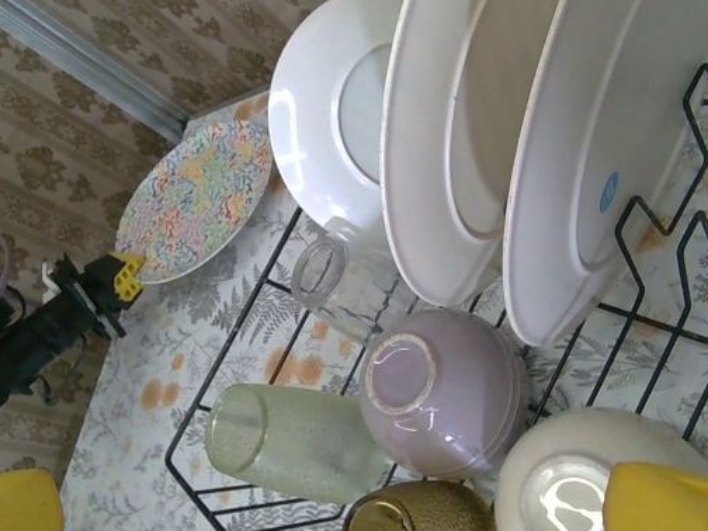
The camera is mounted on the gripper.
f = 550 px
How far does the camera sit from the surface at (225,239)?

64.7cm

How far does the camera sit from the surface at (436,458)?

32.9cm

How far does the camera sit from the surface at (420,266)?

29.0cm

How far does the camera sit from the surface at (368,13)?

40.1cm

How far does the camera sit from the surface at (217,476)?

52.7cm

